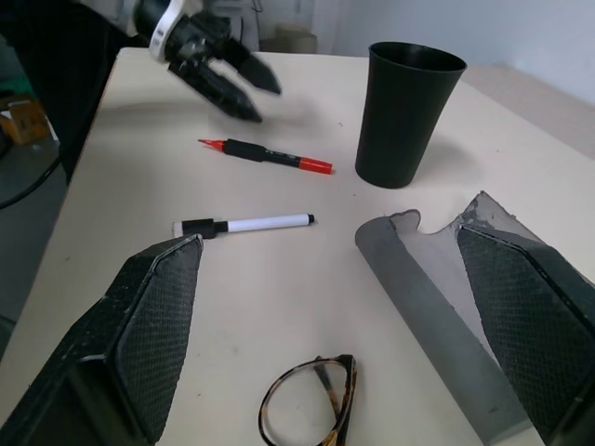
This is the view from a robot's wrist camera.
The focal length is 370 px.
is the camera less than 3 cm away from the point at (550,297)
No.

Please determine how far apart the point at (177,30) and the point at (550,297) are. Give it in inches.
About 14.2 in.

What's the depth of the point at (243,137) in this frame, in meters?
About 0.411 m.

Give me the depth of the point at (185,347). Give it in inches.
About 3.3 in.

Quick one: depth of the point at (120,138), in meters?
About 0.389 m.

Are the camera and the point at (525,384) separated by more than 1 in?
Yes.

